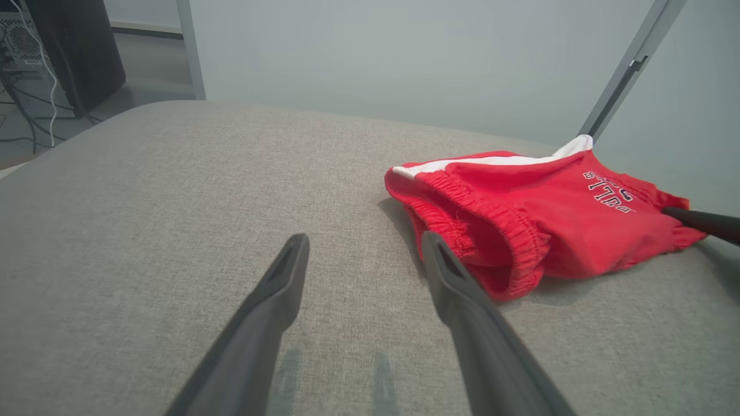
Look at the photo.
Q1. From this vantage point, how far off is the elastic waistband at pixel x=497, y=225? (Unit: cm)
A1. around 16.6 centimetres

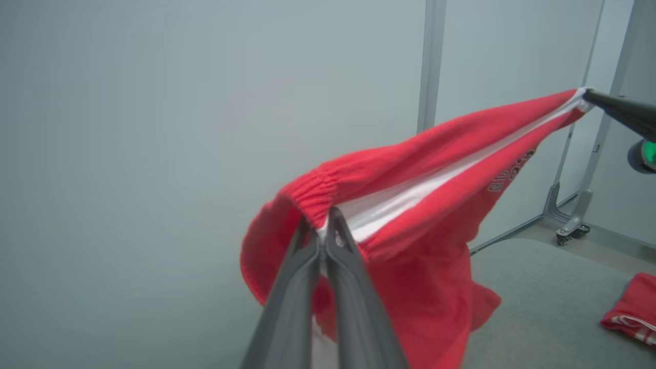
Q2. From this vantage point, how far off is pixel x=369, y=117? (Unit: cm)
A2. around 51.1 centimetres

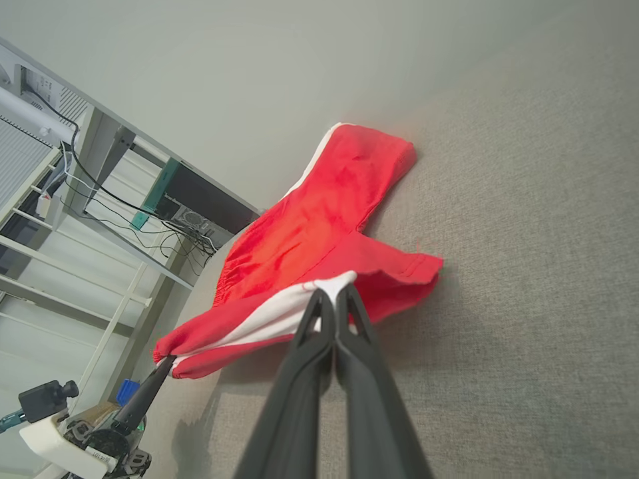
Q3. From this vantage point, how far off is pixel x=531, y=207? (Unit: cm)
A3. around 21.2 centimetres

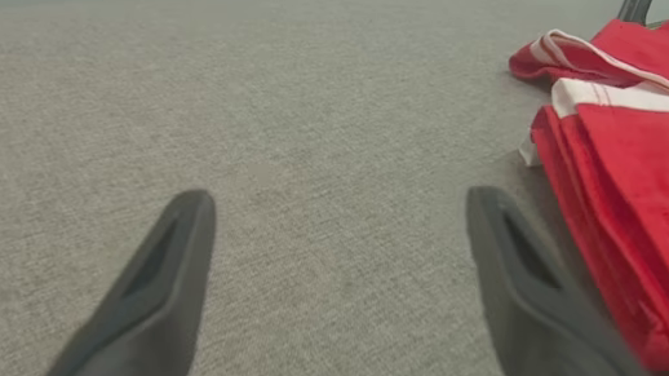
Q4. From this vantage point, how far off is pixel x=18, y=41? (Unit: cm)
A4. around 31.5 centimetres

